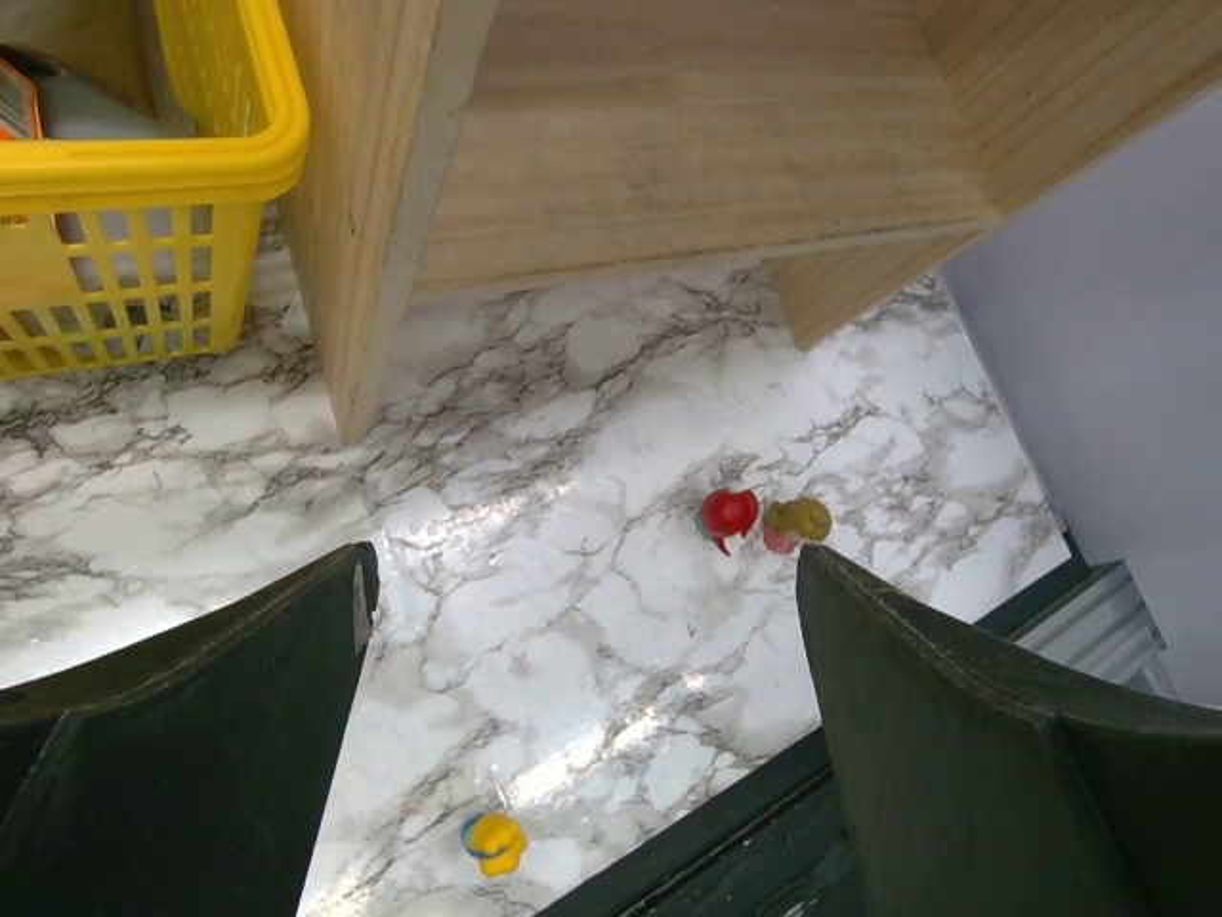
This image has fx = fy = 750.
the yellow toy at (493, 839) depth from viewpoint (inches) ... 16
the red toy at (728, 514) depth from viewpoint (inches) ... 21
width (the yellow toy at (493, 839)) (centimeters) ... 3
